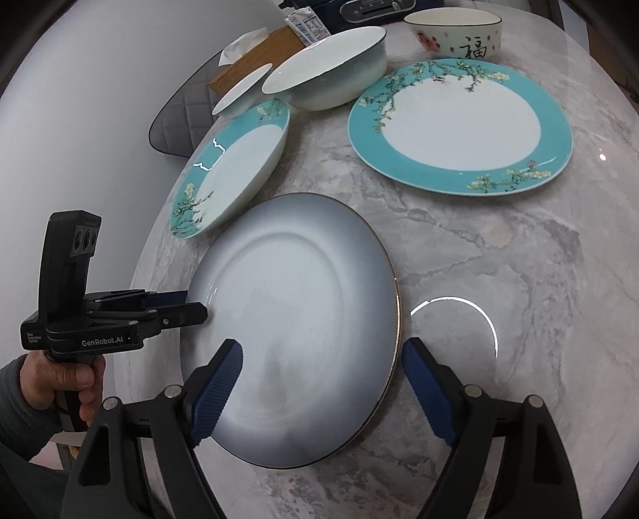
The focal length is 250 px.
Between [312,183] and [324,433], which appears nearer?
[324,433]

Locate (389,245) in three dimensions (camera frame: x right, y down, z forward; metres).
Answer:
(0.042, -0.018, 0.142)

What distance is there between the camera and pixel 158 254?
1.117ft

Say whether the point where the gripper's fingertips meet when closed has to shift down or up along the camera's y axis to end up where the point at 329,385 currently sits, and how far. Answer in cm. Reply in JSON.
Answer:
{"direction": "down", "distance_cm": 2.7}

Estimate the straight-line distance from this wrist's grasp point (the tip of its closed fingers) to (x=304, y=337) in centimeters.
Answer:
2.4

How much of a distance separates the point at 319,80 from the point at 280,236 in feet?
0.477

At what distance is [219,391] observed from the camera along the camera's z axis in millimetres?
84

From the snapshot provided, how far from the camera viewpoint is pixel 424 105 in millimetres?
161

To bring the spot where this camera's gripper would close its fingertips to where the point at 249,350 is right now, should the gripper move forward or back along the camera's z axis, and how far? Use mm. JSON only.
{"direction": "forward", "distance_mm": 40}

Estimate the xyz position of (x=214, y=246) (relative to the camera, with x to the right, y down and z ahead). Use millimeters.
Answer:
(-103, -27, 223)

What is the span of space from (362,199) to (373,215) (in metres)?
0.016

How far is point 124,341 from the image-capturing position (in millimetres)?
131

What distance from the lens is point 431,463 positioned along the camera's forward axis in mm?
89

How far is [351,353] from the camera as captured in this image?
0.429 feet

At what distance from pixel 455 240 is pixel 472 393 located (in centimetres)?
8.6

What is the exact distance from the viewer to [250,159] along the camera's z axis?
0.878ft

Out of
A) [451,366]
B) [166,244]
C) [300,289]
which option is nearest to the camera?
[451,366]

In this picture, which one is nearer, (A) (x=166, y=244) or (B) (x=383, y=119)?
(B) (x=383, y=119)

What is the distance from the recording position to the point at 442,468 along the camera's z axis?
0.084 m

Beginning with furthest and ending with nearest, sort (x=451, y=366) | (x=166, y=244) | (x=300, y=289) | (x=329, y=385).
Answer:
(x=166, y=244) → (x=300, y=289) → (x=329, y=385) → (x=451, y=366)

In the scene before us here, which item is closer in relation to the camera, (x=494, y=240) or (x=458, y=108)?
(x=494, y=240)

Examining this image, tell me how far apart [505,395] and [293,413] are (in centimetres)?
12.0

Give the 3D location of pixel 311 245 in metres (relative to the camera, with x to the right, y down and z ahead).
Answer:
(-0.005, -0.020, 0.169)

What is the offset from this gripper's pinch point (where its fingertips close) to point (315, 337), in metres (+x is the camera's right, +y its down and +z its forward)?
(-0.003, 0.002, 0.018)

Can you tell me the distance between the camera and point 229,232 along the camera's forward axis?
217 millimetres

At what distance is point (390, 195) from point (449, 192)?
0.045m

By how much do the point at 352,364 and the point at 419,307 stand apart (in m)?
0.047
